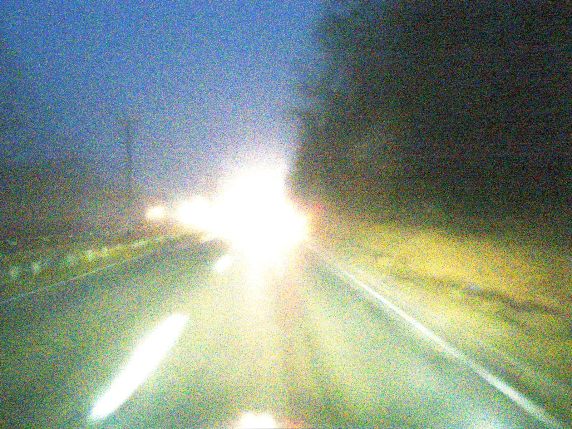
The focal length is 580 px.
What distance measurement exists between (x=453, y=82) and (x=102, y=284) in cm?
1425

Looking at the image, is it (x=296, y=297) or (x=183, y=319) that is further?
(x=296, y=297)

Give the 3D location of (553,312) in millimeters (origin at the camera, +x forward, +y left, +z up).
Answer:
(7524, -3461, -1211)

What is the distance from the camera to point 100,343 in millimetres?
7026

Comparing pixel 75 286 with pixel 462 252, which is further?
pixel 462 252

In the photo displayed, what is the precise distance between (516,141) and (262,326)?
1255 centimetres

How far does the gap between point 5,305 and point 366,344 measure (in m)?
7.33

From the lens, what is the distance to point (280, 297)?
10387 millimetres

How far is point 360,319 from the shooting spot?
27.5 feet

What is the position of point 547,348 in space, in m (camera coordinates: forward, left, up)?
(5.77, -2.60, -1.27)

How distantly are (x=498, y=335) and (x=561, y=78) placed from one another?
985 centimetres

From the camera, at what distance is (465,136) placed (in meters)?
21.7

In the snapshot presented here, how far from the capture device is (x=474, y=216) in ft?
66.8

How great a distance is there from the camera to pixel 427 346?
706 centimetres

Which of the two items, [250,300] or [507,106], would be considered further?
[507,106]

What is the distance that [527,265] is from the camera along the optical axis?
1049cm

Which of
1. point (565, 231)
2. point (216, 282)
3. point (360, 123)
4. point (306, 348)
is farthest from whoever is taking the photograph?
point (360, 123)

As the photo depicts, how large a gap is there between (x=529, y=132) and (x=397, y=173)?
13.9 meters

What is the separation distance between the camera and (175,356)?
6.62 m

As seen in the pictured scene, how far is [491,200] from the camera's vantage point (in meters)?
18.6

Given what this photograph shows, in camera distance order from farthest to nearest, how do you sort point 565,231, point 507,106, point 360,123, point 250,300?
point 360,123 > point 507,106 > point 565,231 > point 250,300

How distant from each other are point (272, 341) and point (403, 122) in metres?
20.9

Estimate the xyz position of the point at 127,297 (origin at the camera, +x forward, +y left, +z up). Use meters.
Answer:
(10.61, 2.92, -1.45)
